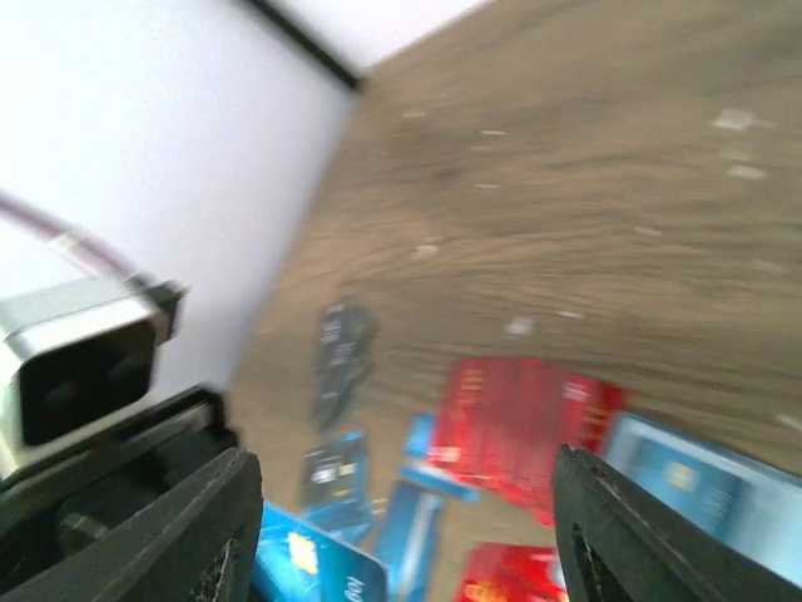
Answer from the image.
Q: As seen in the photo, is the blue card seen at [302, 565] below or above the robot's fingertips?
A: below
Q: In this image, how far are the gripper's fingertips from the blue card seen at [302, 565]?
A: 5.5 centimeters
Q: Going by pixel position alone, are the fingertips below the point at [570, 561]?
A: no
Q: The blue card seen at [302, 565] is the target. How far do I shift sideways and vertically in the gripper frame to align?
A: left by 2.7 centimeters; down by 4.6 centimeters
